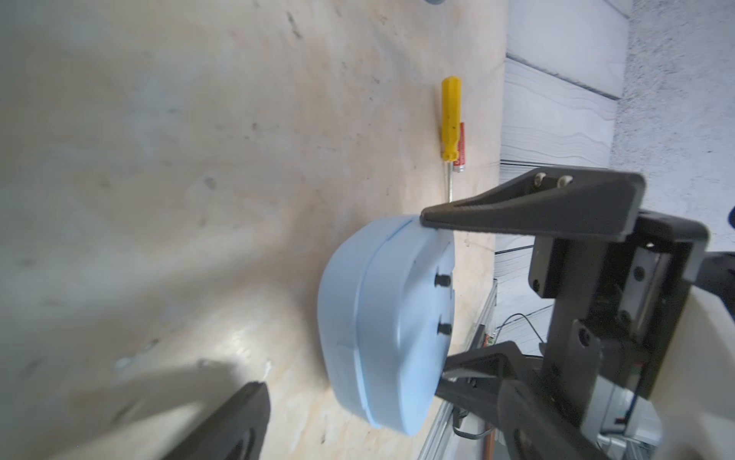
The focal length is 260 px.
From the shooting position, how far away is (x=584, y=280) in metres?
0.12

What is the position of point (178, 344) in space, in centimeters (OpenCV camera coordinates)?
(-5.8, 2.8, 7.5)

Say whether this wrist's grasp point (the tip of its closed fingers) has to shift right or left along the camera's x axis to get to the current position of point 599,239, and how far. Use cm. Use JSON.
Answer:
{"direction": "right", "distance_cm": 7.9}

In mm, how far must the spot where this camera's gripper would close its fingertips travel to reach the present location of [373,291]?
33

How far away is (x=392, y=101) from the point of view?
0.548ft

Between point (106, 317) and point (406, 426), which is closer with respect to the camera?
point (106, 317)

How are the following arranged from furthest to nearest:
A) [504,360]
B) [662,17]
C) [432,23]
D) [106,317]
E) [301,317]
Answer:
[662,17] → [432,23] → [504,360] → [301,317] → [106,317]

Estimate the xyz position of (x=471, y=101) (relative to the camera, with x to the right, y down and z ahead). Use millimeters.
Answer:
(127, -173, 339)

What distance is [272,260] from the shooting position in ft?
0.33

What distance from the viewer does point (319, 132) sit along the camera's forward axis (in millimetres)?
115

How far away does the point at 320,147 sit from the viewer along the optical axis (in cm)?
11.6

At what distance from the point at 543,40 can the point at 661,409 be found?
670mm

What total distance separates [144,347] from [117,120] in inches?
2.11

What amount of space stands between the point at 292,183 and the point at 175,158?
0.04 metres

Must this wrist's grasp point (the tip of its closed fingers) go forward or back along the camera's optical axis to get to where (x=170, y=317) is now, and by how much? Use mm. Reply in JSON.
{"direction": "back", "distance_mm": 22}

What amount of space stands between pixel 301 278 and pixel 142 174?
0.06m

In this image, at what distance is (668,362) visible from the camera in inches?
3.71

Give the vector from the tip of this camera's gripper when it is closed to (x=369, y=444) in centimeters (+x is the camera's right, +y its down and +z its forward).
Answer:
(-0.4, 8.2, 8.6)

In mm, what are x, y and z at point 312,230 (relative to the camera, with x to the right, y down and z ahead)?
(-28, -5, 116)

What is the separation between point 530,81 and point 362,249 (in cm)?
65.6

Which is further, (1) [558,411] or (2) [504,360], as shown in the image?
(2) [504,360]

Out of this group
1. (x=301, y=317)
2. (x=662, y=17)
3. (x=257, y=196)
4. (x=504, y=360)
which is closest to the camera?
(x=257, y=196)

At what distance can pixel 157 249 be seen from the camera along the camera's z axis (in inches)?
2.71

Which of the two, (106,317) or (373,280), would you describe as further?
(373,280)

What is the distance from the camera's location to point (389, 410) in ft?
0.34

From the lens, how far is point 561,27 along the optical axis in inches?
20.36

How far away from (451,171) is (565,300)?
170mm
